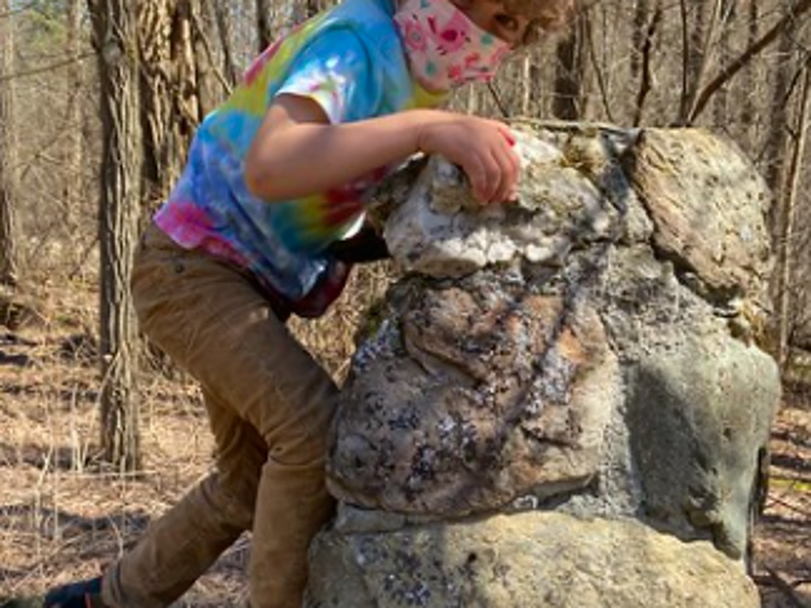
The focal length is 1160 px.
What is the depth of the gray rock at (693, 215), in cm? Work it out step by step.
Opposite edges: (717, 134), (717, 300)
True size ≈ 29.6 cm
Size in the image = 300 − 134 = 166 px
Depth = focal length × true size ÷ size in the image = 1160 × 29.6 ÷ 166 = 206.8 cm
